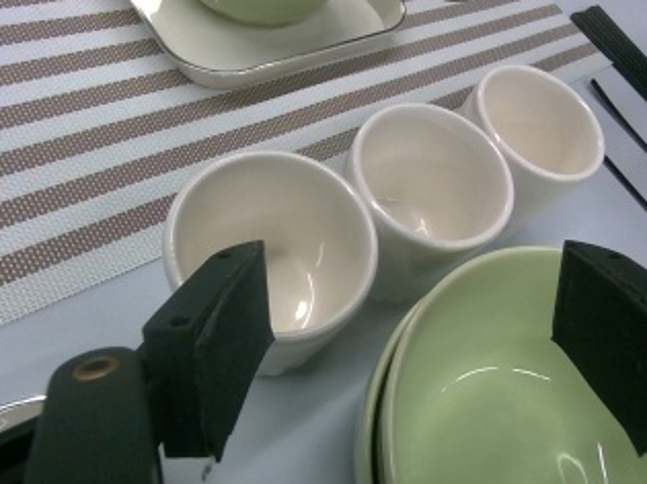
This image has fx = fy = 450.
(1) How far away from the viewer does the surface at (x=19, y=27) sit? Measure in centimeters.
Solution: 23 cm
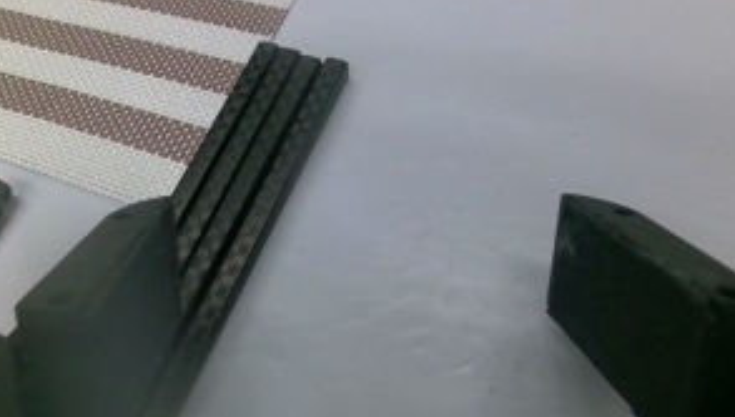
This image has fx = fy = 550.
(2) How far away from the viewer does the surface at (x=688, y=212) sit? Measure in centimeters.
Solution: 12 cm
